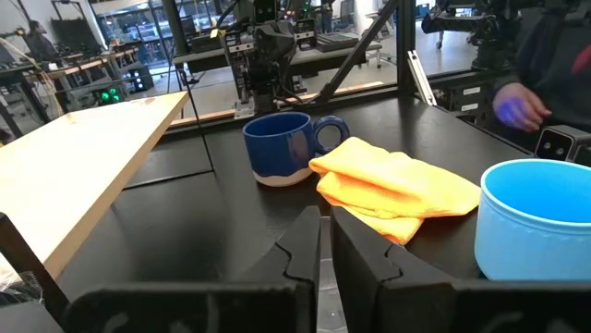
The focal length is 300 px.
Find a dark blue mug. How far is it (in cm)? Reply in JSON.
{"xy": [283, 144], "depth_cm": 41.7}
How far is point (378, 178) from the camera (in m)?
0.35
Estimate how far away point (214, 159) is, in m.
0.58
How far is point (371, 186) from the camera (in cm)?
35.8
